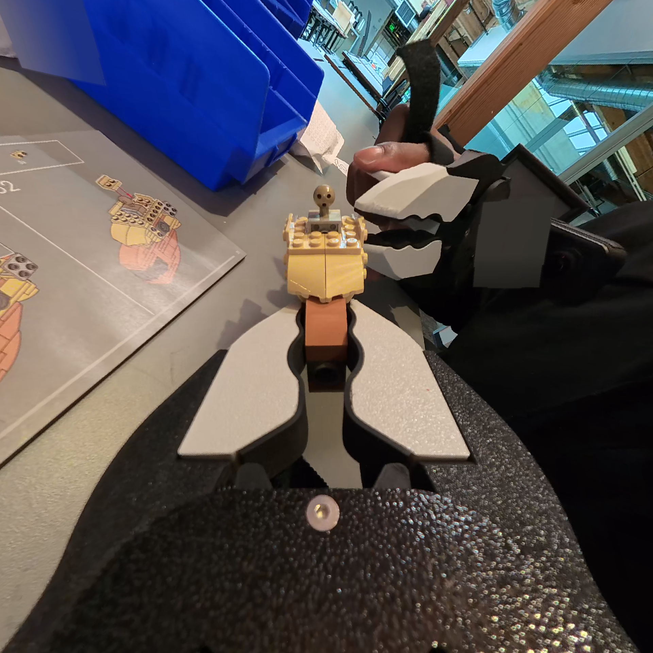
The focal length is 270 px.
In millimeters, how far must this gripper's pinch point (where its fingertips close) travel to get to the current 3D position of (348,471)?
112

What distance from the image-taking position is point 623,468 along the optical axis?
178 millimetres

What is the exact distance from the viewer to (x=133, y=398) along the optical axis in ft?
0.410

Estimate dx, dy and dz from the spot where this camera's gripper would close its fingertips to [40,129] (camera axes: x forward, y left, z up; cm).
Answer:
(2.3, 17.2, 10.8)

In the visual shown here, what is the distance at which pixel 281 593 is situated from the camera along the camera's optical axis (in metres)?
0.040

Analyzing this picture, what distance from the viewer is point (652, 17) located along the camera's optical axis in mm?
2388

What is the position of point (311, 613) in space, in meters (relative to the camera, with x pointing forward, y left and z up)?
(0.039, 0.002, -0.040)

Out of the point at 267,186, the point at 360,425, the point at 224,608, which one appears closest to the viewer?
the point at 224,608

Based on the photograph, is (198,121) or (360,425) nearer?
(360,425)

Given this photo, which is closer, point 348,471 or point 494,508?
point 494,508

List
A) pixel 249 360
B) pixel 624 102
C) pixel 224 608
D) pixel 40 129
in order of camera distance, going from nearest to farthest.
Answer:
1. pixel 224 608
2. pixel 249 360
3. pixel 40 129
4. pixel 624 102

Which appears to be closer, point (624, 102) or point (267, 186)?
point (267, 186)

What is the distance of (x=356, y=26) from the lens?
462.4 cm

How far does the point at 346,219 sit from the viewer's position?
0.136 metres

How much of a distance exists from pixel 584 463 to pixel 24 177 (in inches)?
15.09

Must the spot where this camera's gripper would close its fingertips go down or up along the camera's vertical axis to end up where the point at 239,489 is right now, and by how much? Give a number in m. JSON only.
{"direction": "down", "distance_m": 0.044}

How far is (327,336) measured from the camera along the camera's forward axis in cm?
10.3

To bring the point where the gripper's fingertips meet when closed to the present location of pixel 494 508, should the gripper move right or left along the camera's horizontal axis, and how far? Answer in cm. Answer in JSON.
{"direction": "right", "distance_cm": 3.3}

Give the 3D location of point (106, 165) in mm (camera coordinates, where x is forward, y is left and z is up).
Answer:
(179, 144, 105)

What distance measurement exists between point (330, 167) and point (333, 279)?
453 millimetres

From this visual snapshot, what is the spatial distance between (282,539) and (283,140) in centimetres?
31.7

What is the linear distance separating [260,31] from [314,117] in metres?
0.120

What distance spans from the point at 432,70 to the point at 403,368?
170 mm

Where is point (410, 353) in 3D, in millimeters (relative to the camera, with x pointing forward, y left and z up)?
(93, -28, -9)

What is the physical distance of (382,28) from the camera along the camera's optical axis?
15.532 ft

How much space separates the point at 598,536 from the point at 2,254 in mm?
357

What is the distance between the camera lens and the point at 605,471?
0.183 metres
